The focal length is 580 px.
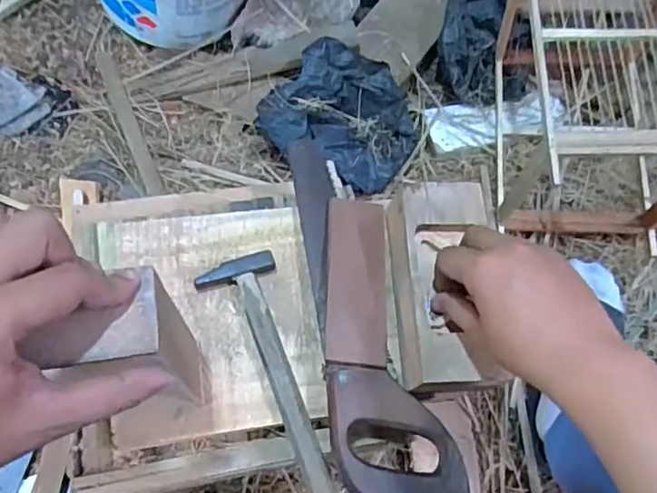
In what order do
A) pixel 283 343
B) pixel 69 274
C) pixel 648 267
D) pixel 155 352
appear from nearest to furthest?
pixel 69 274 → pixel 155 352 → pixel 283 343 → pixel 648 267

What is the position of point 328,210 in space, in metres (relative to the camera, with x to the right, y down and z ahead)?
(0.000, -0.033, 0.535)

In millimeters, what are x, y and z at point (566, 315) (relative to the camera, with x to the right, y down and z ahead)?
(150, 44, 365)

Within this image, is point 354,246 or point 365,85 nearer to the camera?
point 354,246

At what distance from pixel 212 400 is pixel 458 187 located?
0.897 feet

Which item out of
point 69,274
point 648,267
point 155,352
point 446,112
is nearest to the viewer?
point 69,274

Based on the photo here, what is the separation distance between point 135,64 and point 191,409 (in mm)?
683

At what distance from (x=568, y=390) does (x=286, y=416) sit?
0.714 ft

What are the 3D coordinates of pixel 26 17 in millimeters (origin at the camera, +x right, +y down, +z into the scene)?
(-509, -387, 982)

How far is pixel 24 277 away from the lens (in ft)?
0.90

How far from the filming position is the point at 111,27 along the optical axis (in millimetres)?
977

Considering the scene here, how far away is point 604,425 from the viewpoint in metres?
0.32

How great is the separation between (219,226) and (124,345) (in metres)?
0.23

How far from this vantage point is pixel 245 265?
50.0cm

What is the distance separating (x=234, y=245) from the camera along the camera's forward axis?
0.53 metres

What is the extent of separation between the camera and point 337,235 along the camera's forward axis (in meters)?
0.52

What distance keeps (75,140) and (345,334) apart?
0.63 metres

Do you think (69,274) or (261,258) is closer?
(69,274)

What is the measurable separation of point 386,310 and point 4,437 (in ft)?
0.99

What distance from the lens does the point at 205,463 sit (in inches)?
19.18

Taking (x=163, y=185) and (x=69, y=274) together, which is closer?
(x=69, y=274)

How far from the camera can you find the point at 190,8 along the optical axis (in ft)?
2.87

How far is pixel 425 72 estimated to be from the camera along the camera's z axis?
979mm
